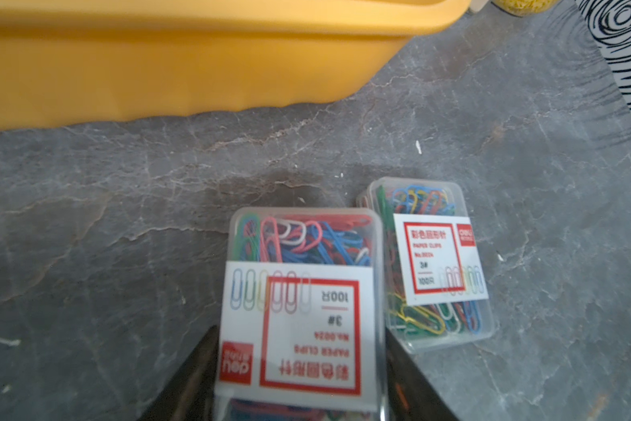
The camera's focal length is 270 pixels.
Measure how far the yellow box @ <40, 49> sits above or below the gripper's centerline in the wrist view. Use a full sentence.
From the hand camera's perspective, the yellow box is offset from the gripper centerline by 8.6 centimetres up.
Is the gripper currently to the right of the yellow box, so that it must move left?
yes
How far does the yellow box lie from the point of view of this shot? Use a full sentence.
From the viewpoint of this photo, the yellow box is 6.1 centimetres away.
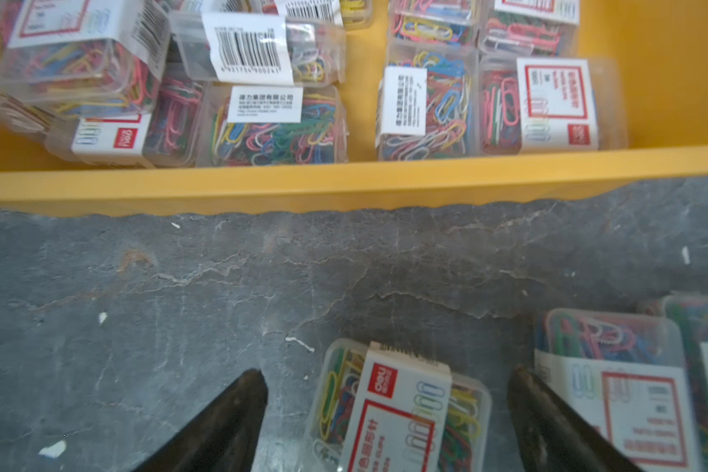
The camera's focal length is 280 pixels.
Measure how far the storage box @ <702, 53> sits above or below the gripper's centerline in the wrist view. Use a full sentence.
From the hand camera's perspective, the storage box @ <702, 53> is offset from the gripper centerline by 9.5 centimetres up.
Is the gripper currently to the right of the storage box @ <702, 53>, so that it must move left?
no
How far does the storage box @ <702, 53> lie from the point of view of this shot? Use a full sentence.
From the viewpoint of this photo, the storage box @ <702, 53> is 11.5 centimetres away.
